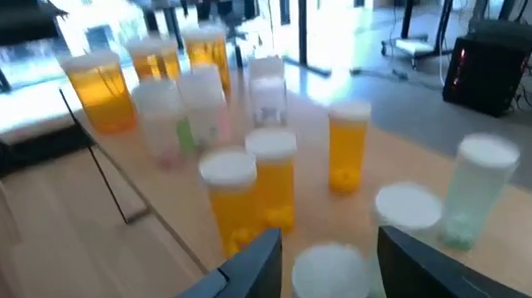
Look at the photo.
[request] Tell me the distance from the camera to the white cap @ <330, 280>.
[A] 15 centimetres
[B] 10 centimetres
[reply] [B] 10 centimetres
